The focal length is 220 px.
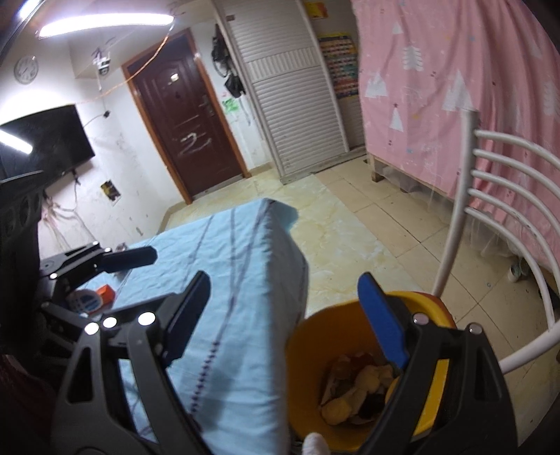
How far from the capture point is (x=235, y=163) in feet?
8.360

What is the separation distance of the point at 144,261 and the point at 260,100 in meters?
1.850

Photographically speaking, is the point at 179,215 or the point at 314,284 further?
the point at 179,215

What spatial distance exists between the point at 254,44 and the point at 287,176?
1327 mm

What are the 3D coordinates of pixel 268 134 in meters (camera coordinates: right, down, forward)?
(-0.132, -0.780, 1.844)

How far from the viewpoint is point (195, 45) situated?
5.375 ft

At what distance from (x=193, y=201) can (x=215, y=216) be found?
2495 millimetres

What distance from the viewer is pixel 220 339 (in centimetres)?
17.6

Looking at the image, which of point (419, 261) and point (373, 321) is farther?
point (419, 261)

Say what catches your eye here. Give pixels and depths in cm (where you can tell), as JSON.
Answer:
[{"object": "white metal chair", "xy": [470, 153]}, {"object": "table", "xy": [245, 252], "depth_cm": 26.6}, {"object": "yellow bin", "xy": [315, 333], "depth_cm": 29.6}, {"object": "slatted wardrobe", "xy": [291, 88], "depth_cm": 165.8}, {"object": "dark door", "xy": [186, 116], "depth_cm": 211.2}]

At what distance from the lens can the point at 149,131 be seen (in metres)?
2.014

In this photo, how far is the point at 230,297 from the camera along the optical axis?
0.706ft

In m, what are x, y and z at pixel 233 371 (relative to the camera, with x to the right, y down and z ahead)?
(-0.042, 0.127, 0.145)

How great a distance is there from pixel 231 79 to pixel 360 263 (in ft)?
5.693

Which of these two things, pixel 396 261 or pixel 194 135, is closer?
pixel 396 261

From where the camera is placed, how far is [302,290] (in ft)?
1.178

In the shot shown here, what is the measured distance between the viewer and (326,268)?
116.2cm

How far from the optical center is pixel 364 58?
110.5 centimetres
